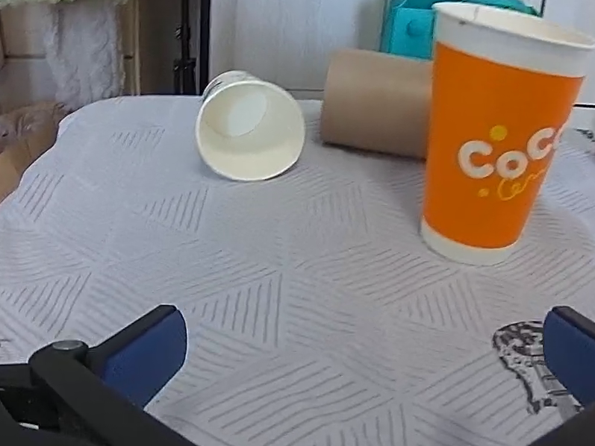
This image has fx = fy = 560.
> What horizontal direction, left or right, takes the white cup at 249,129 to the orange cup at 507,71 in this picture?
right
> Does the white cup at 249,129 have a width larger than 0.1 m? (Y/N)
N
